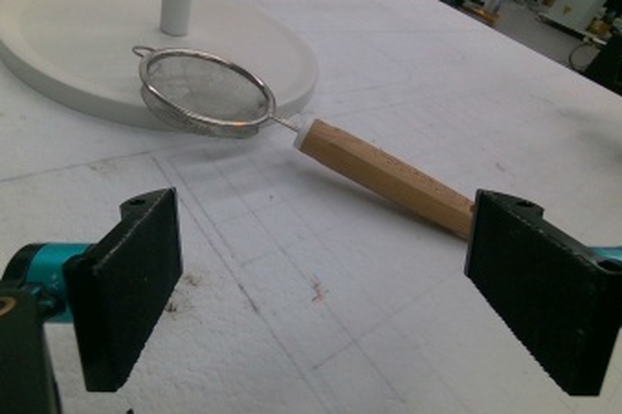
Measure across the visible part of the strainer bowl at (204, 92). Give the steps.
Physical span ≈ 7.0 cm
Edges: (142, 84), (273, 103)
Span in pixels = √((273 − 142)² + (103 − 84)²) = 132 px
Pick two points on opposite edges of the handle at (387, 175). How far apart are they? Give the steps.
Physical span ≈ 2.0 cm
Edges: (378, 193), (397, 160)
Span in pixels = √((397 − 378)² + (193 − 160)²) = 38 px
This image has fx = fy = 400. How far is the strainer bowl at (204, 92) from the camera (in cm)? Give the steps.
Depth = focal length × physical span ÷ span in pixels = 400 × 7.0 ÷ 132 = 21.2 cm
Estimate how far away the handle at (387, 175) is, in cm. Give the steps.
Depth = focal length × physical span ÷ span in pixels = 400 × 2.0 ÷ 38 = 21.1 cm
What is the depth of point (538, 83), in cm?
46.2
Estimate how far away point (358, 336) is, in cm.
15.1
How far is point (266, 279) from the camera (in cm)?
15.9
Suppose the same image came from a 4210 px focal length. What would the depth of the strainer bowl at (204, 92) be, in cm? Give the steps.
Depth = focal length × physical span ÷ span in pixels = 4210 × 7.0 ÷ 132 = 223.3 cm
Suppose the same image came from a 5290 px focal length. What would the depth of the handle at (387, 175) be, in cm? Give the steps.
Depth = focal length × physical span ÷ span in pixels = 5290 × 2.0 ÷ 38 = 278.4 cm
